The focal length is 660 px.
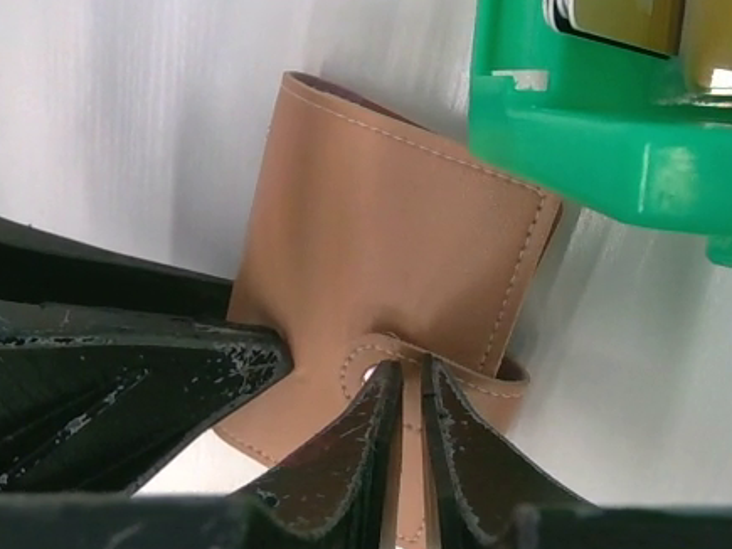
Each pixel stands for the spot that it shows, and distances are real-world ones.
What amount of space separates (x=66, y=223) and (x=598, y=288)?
0.19m

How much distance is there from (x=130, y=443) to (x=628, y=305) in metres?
0.12

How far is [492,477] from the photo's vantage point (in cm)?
8.2

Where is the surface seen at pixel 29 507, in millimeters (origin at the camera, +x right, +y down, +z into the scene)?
(-17, 12, 35)

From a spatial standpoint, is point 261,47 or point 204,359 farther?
point 261,47

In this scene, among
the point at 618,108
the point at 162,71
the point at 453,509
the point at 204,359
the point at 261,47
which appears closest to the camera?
the point at 453,509

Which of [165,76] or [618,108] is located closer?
[618,108]

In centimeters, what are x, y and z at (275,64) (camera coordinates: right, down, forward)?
(-2.4, -5.7, 18.3)

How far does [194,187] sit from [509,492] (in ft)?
0.52

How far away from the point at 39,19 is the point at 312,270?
0.15 meters

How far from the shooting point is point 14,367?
5.68 inches

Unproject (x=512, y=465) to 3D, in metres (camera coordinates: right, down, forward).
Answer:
(0.020, 0.026, 0.086)

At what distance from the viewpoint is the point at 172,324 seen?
0.16 metres

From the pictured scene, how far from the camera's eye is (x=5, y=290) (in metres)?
0.17

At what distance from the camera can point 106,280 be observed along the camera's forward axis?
17.9 cm

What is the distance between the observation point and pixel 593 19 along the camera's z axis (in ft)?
0.29

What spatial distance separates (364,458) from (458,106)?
0.312ft

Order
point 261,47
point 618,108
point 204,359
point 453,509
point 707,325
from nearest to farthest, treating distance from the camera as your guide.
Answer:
point 453,509 → point 618,108 → point 707,325 → point 204,359 → point 261,47

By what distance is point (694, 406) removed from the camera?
0.14 meters

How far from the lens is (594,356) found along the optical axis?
0.486 ft

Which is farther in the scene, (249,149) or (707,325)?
(249,149)

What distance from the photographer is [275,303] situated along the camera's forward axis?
0.571ft

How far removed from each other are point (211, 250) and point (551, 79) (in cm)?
13.6
